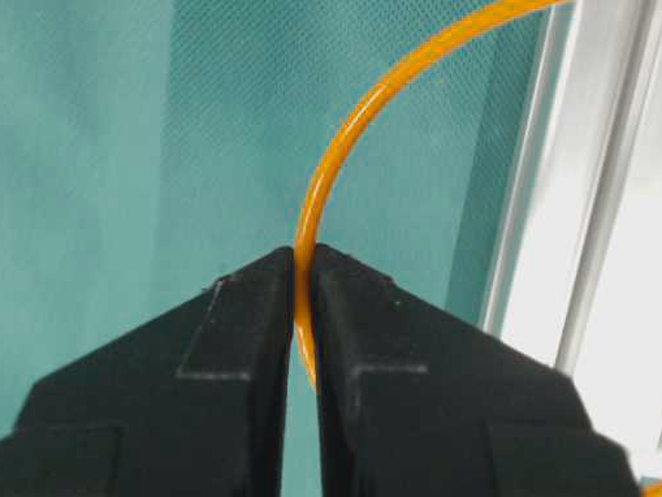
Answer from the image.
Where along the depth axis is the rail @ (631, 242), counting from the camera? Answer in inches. It's 8 inches away.
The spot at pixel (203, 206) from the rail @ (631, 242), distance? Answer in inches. Estimated: 5 inches.
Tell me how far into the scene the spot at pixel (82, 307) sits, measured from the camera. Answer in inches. I'd say 10 inches.
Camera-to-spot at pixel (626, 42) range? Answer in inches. It's about 8 inches away.
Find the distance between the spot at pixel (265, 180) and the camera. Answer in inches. The depth is 10 inches.
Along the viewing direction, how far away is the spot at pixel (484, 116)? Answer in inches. It's about 9 inches away.
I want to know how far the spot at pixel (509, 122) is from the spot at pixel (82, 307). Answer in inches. The distance is about 6 inches.
